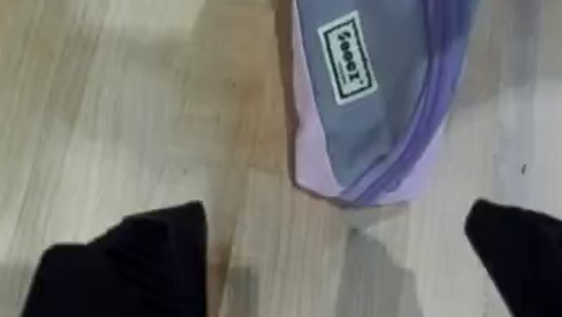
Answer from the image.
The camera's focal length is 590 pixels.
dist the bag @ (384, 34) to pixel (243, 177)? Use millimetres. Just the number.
99
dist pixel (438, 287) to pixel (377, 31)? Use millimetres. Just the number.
139
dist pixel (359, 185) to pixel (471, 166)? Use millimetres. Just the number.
92
